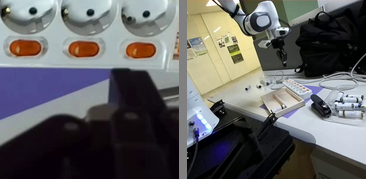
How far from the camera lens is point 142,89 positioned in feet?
0.50

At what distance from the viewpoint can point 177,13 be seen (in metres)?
0.31

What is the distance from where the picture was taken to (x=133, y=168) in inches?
3.88

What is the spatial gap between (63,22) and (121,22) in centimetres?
4.1

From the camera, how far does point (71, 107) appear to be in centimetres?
37.7

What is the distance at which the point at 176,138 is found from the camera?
121mm

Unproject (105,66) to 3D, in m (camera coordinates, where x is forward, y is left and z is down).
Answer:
(0.322, -0.011, -0.018)

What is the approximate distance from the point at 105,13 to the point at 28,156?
22.1 cm

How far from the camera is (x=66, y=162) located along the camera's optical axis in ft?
0.38

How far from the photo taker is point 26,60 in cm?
30.8

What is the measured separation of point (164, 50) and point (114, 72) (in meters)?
0.16

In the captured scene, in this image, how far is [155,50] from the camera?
32.1 cm

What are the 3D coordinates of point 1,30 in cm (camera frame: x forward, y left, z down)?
(29.1, 6.1, -4.1)

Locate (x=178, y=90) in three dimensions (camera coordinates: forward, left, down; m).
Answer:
(0.388, -0.077, 0.001)
